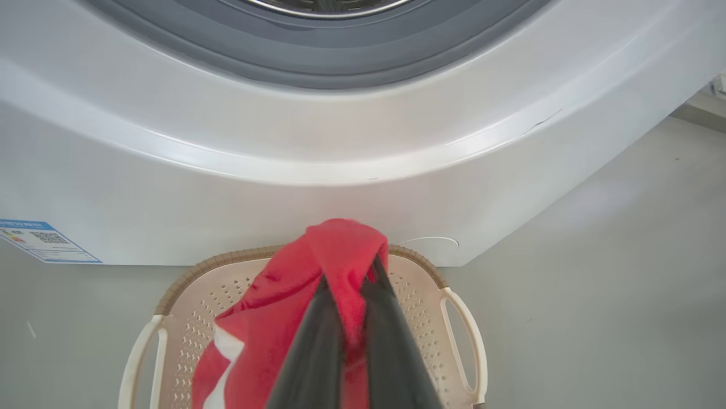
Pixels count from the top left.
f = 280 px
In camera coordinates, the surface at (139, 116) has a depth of 18.7 centimeters.
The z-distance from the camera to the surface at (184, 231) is 28.9 centimeters.
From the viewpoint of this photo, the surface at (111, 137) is 19.2 centimeters away.
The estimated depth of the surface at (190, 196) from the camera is 24.0 centimeters.
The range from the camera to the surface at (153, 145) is 20.5 centimeters.
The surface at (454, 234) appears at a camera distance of 34.0 centimeters.
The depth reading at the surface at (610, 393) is 42.3 centimeters.
